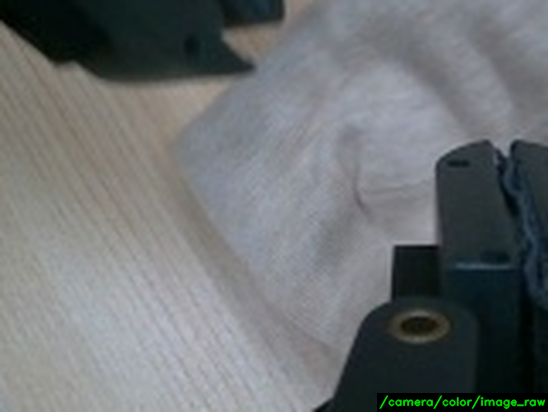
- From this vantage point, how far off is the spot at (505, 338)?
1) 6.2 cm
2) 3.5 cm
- 1) 6.2 cm
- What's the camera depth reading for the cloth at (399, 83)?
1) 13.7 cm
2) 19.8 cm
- 1) 13.7 cm
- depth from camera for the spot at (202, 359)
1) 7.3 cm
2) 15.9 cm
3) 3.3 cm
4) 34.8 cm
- 2) 15.9 cm
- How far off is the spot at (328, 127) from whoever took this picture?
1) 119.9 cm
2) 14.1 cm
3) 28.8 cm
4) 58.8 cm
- 2) 14.1 cm
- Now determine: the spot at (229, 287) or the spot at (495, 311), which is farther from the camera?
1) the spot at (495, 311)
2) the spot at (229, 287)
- 2) the spot at (229, 287)
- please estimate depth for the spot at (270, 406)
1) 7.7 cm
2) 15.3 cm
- 2) 15.3 cm
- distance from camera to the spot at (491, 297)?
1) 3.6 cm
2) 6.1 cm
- 2) 6.1 cm
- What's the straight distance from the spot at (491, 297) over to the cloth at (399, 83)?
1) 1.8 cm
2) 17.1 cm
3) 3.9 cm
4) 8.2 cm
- 4) 8.2 cm
